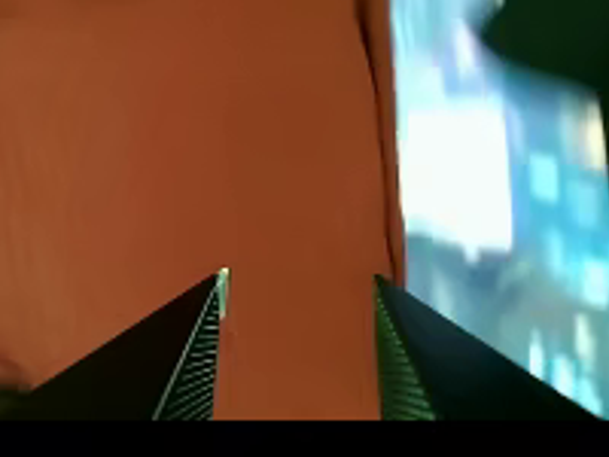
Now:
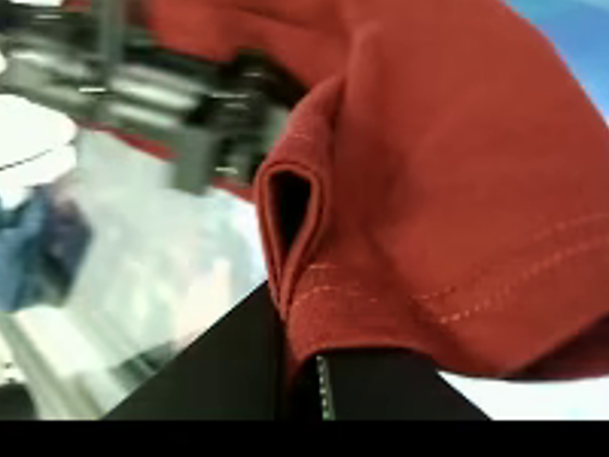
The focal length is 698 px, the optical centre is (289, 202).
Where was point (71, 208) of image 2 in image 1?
out of view
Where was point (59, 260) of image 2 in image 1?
out of view
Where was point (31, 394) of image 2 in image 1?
out of view
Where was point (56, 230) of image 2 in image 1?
out of view
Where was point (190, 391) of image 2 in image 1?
on the gripper
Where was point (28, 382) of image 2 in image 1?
out of view
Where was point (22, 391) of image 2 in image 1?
out of view
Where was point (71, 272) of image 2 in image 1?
out of view
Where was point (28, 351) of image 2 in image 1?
out of view
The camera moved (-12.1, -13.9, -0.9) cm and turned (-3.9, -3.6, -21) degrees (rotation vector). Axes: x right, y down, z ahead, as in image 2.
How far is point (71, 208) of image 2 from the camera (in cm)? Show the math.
In image 1: out of view, so can't triangulate
Estimated depth ~ 79.2 cm
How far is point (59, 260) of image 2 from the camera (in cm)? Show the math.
In image 1: out of view, so can't triangulate
Estimated depth ~ 82.4 cm
